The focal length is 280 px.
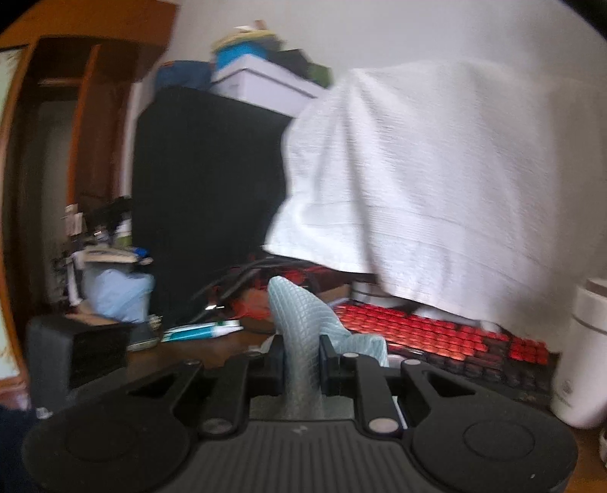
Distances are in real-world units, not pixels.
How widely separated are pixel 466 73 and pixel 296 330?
459 mm

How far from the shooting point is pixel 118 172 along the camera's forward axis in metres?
1.77

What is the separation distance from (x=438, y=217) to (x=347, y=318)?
0.20m

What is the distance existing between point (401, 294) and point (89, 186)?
1906mm

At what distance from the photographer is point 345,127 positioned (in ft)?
1.45

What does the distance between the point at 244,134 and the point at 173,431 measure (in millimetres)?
518

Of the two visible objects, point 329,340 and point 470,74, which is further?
point 470,74

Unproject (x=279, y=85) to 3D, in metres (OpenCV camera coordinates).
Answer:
(-0.052, -0.364, 0.567)

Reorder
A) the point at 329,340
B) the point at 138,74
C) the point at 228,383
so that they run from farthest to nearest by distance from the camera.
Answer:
1. the point at 138,74
2. the point at 329,340
3. the point at 228,383

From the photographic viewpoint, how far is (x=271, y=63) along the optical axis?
0.53 m

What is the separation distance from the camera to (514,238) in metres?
0.33

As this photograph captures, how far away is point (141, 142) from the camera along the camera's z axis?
40.9 cm

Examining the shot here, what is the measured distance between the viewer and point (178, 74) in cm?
41.9

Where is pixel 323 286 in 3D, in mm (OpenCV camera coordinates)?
(34, 69, 486)

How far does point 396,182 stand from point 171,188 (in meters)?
0.34

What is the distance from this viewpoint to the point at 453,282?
37.3 cm

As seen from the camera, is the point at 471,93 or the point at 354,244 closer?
the point at 471,93

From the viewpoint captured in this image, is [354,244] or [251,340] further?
[354,244]

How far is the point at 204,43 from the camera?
1.12 m

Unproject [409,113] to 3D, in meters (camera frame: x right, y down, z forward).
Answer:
(0.163, -0.210, 0.387)

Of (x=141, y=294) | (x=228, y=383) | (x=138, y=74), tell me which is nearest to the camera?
(x=228, y=383)

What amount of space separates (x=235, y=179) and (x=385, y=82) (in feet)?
1.02

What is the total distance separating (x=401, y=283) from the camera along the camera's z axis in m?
0.41
